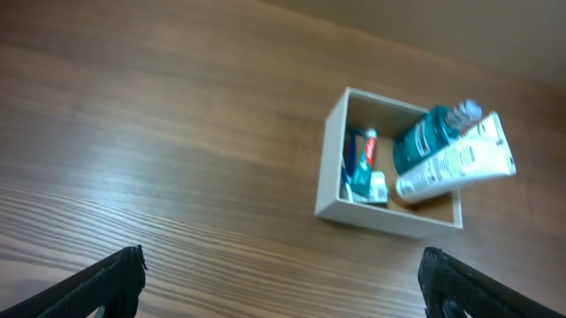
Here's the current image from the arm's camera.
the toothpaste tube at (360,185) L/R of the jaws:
right
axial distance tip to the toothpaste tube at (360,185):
13 in
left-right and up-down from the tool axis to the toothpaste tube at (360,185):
5 in right, then 7 in down
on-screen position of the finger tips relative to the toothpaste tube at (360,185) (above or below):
below
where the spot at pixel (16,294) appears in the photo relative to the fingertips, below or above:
below
